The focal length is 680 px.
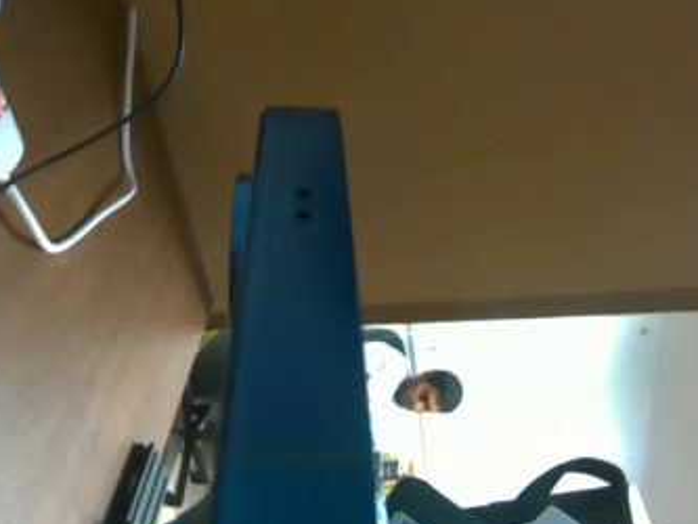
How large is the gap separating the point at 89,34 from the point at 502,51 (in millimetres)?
457

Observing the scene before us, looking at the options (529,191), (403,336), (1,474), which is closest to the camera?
(1,474)

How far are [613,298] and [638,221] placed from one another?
0.116 meters

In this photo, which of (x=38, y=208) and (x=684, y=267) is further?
(x=684, y=267)

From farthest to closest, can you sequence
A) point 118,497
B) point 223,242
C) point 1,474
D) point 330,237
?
point 223,242
point 118,497
point 1,474
point 330,237

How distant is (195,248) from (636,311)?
620 millimetres

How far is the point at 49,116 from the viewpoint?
0.604 meters

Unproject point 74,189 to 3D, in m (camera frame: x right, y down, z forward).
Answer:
(-0.264, -0.069, 0.634)

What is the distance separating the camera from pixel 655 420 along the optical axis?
3.156 meters

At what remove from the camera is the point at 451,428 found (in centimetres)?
328.6

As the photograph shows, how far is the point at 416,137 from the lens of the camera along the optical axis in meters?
0.865

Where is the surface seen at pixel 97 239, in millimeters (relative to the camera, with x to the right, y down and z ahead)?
(-256, -22, 672)

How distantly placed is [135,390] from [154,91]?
387 mm

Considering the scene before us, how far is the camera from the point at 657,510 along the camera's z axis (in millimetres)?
3368

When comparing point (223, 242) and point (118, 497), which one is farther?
point (223, 242)

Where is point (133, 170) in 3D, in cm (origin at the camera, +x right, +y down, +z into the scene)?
(-25.4, -10.7, 78.3)

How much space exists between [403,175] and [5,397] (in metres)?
0.563

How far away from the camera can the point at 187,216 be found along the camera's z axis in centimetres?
95.6

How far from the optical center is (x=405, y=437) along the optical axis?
334.3cm

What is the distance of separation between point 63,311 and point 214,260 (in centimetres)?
41.6

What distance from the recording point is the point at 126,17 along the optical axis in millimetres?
813

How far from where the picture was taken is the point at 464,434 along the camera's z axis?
3300 mm

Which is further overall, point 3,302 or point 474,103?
point 474,103
